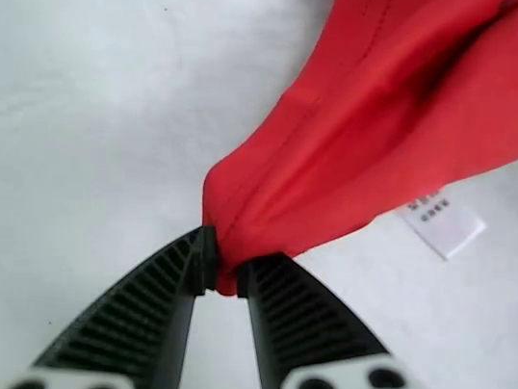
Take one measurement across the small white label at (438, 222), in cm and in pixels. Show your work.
True size ≈ 2.0 cm
Opposite edges: (422, 239), (457, 204)
Size in pixels = √((457 - 422)² + (239 - 204)²) = 49 px
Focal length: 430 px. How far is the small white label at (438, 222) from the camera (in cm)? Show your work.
Depth = focal length × true size / size in pixels = 430 × 2.0 / 49 = 17.6 cm
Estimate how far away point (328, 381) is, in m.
0.075
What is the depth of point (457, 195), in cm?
17.8
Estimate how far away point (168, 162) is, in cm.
19.6
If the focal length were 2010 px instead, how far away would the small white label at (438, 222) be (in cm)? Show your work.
Depth = focal length × true size / size in pixels = 2010 × 2.0 / 49 = 82.0 cm
